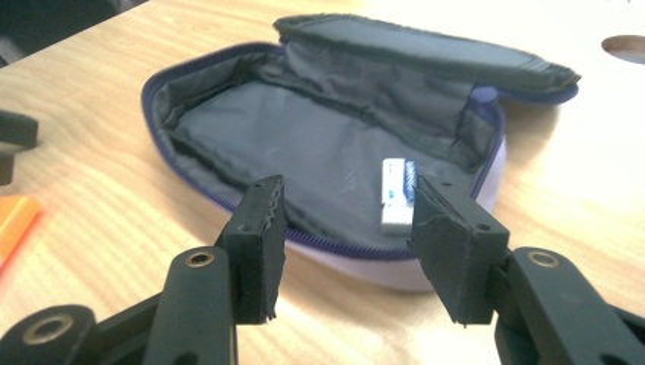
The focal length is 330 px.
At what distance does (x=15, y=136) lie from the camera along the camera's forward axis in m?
0.253

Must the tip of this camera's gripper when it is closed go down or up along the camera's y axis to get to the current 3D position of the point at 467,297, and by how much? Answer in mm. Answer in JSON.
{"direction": "down", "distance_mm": 19}

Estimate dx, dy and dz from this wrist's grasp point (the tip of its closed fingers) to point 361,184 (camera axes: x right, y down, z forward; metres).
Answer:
(0.013, -0.005, 0.075)

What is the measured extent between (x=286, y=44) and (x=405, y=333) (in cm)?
22.9

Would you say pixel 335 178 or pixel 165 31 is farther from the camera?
pixel 165 31

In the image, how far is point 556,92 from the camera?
17.6 centimetres

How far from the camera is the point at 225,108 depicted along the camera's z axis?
0.247 meters

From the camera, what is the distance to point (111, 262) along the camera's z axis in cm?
18.3

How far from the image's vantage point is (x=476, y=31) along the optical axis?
11.90 inches

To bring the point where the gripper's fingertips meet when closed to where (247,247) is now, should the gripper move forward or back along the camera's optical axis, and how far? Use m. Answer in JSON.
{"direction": "back", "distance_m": 0.042}

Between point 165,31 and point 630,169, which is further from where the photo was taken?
point 165,31

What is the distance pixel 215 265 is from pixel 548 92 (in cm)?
18.9

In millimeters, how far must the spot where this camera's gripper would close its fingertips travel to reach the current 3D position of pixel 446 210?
38

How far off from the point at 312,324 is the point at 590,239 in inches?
5.49

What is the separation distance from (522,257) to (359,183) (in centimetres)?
12.5

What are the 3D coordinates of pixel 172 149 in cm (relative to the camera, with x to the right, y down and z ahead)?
(-8.5, -1.8, 18.8)

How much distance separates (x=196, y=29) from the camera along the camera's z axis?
37.8 centimetres

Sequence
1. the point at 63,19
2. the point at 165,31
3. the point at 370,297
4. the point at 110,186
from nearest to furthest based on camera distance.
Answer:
the point at 370,297
the point at 110,186
the point at 165,31
the point at 63,19

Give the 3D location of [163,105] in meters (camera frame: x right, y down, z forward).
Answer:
(-0.108, -0.052, 0.225)

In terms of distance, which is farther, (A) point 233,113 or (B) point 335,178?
(A) point 233,113

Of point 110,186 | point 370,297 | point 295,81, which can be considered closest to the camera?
point 370,297

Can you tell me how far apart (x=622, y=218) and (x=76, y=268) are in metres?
0.289

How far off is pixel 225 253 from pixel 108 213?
0.588 feet

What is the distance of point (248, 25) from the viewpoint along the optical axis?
14.56 inches

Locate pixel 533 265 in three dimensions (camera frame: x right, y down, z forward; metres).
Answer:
(0.041, 0.016, 0.063)

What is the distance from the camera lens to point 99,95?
0.307m

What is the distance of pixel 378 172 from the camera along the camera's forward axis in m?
0.193
